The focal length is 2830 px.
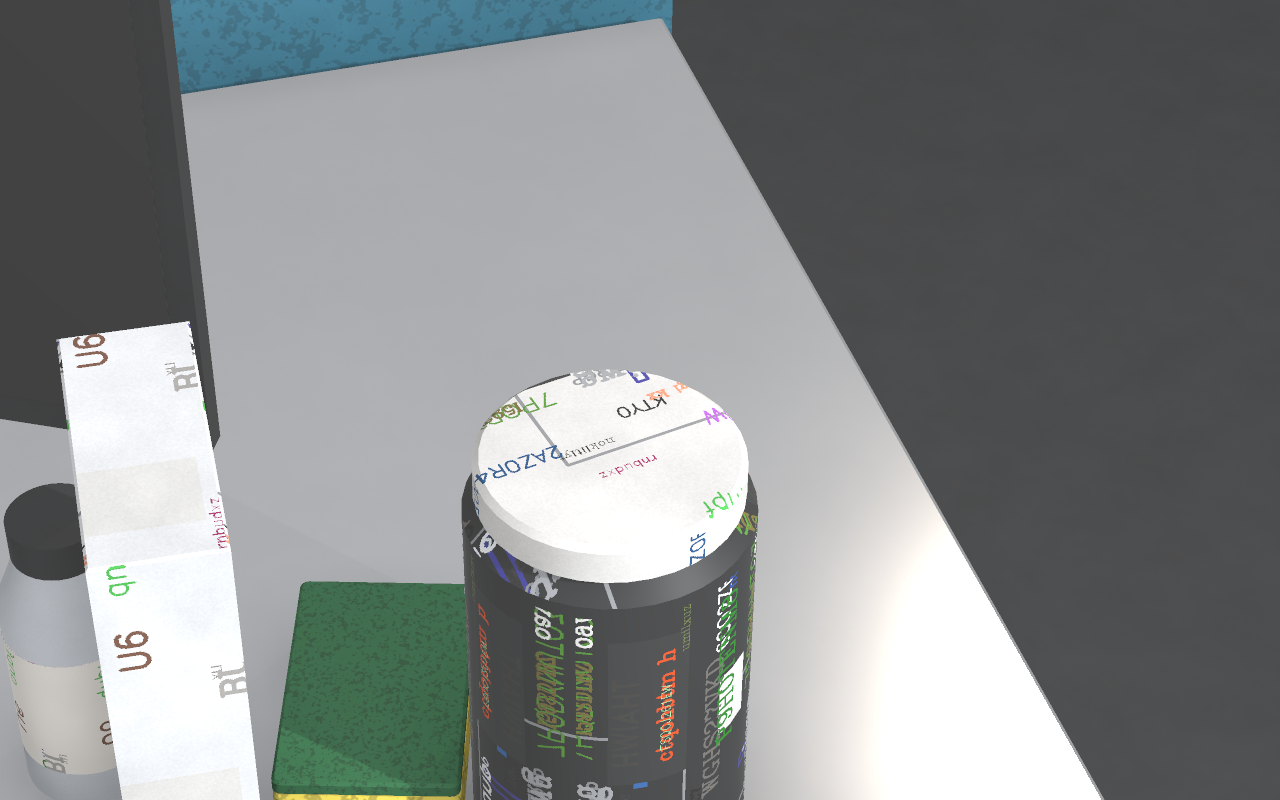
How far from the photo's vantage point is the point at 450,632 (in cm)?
94.4

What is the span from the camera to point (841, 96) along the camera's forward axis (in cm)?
284.2

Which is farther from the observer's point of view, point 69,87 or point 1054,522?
point 1054,522

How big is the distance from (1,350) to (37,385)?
1.6cm

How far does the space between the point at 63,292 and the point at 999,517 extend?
1580 mm

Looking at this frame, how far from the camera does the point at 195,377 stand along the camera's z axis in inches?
30.45

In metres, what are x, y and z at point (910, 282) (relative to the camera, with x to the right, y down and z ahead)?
(0.250, -0.109, 2.613)

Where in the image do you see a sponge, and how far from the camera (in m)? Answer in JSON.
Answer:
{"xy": [375, 694], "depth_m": 0.922}

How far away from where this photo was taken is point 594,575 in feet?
2.619

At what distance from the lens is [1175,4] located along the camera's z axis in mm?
2978

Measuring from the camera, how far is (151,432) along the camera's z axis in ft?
2.480

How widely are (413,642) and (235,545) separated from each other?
0.344ft

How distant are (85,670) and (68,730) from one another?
27 millimetres

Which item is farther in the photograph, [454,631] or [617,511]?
[454,631]

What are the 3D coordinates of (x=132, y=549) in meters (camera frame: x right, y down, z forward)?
(-0.129, 0.038, 0.721)

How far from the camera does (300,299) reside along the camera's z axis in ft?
3.677

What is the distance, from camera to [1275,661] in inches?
88.47

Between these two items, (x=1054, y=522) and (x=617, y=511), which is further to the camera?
(x=1054, y=522)
